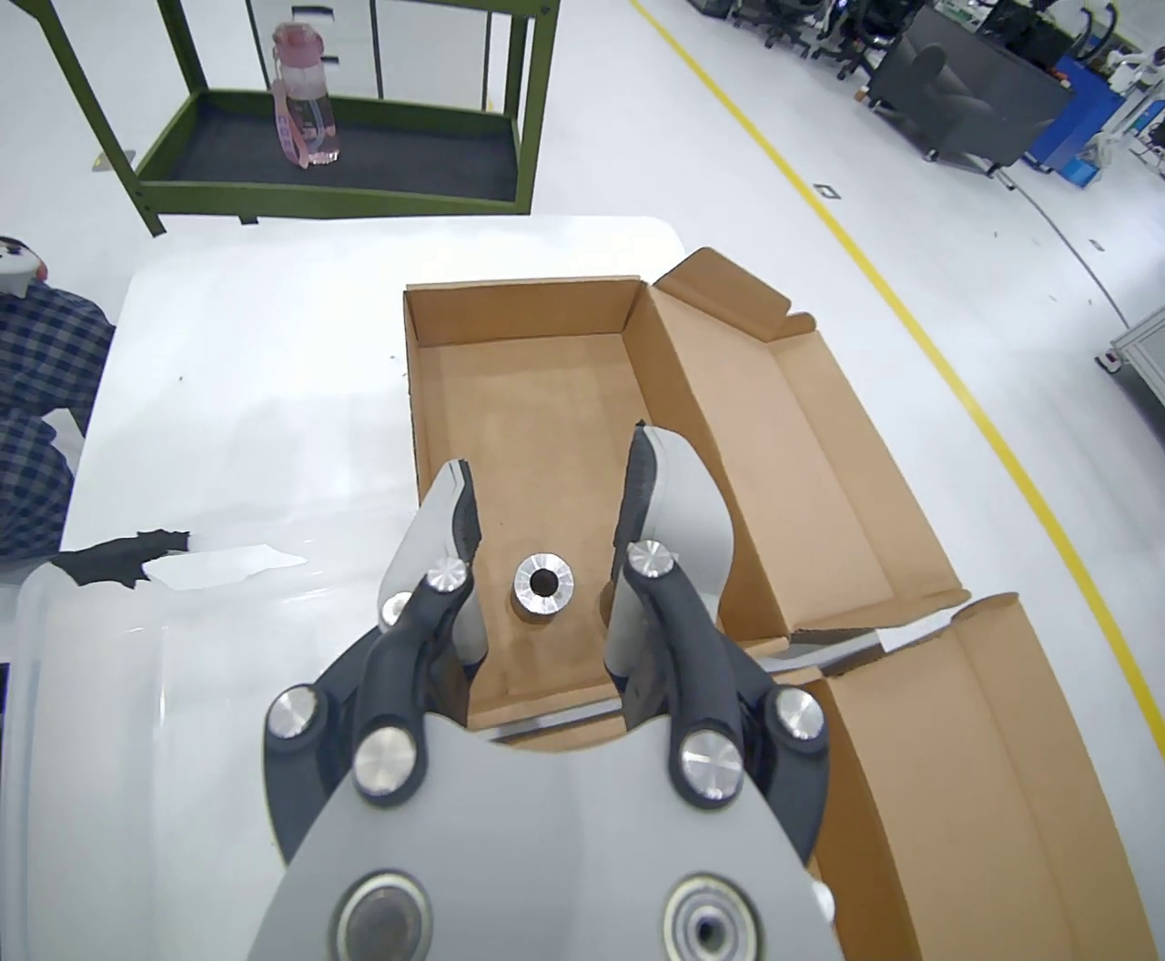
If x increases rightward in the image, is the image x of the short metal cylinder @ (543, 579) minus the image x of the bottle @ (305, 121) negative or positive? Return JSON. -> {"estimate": "positive"}
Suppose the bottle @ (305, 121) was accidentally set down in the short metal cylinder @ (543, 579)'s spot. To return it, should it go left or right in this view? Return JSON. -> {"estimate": "left"}
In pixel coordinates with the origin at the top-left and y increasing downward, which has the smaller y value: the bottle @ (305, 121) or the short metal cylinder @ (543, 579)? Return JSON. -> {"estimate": "the bottle"}
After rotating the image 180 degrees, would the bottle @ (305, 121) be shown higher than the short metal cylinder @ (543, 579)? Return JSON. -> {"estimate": "no"}
